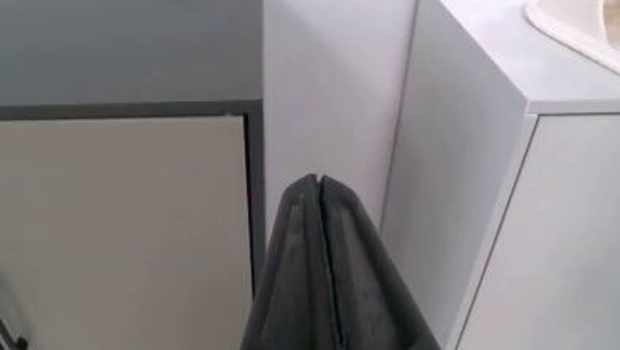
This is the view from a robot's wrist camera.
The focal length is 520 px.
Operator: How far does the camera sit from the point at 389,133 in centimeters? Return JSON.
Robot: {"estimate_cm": 64.9}
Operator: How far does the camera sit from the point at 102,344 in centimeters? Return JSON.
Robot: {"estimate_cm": 43.8}
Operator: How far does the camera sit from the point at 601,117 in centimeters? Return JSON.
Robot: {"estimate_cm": 34.2}
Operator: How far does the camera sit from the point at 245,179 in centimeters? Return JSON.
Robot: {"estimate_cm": 34.3}
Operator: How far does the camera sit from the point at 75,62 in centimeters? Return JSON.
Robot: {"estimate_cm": 35.8}
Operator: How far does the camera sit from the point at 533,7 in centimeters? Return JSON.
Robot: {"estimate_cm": 45.6}
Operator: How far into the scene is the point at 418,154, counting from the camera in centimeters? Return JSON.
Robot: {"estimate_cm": 55.6}
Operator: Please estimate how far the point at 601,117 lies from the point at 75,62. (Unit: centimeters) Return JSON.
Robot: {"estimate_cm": 34.5}
